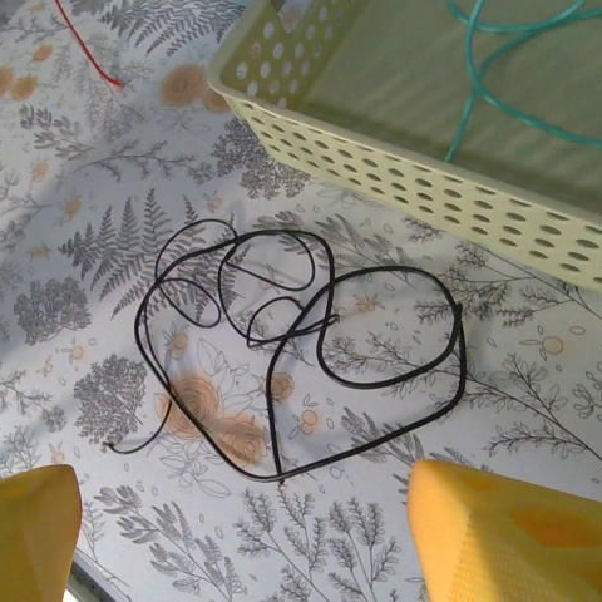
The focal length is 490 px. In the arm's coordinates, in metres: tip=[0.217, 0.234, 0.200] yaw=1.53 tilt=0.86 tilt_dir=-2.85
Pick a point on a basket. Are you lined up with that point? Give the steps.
Basket: pixel (353, 97)
Spot straight below the gripper: (366, 485)
Error right in the image ~ 0.018 m (as if seen from straight overhead; perspective puts the point's pixel left of the landing spot)
Error up in the image ~ 0.242 m
Image right, in the arm's axes = (cos(yaw), sin(yaw)) = (cos(1.53), sin(1.53)) = (0.041, 0.999)
Image up, in the arm's axes = (-sin(yaw), cos(yaw)) = (-0.999, 0.041)
Move = error right * image right + error up * image up = 0.018 * (0.041, 0.999) + 0.242 * (-0.999, 0.041) = (-0.241, 0.028) m
New position = tip + move = (0.217, 0.234) + (-0.241, 0.028) = (-0.024, 0.262) m
Distance to move = sqrt((-0.241)**2 + 0.028**2) = 0.243 m
Lined up (within 0.02 m)? 0.243 >= 0.02, so no
